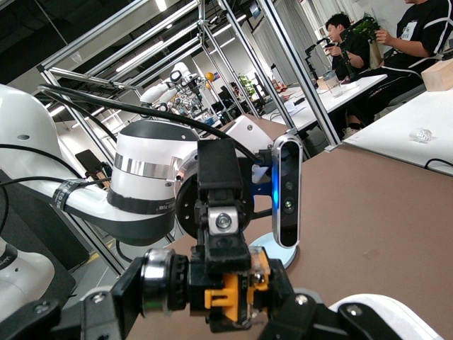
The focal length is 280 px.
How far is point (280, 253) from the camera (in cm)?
76.3
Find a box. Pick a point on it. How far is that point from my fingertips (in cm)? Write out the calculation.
Where the fingertips would meet: at (210, 270), depth ≈ 16.4 cm
Box: at (437, 77), depth ≈ 109.6 cm
Ahead = object depth − fingertip depth = 109.6 − 16.4 = 93.2 cm
Right of the fingertips ≈ 85.7 cm
Down from the fingertips ≈ -43.8 cm
Total distance = √(ahead² + right² + down²) = √(93.2² + 85.7² + (-43.8)²) = 134.0 cm
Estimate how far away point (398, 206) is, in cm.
68.4
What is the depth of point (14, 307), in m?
0.503
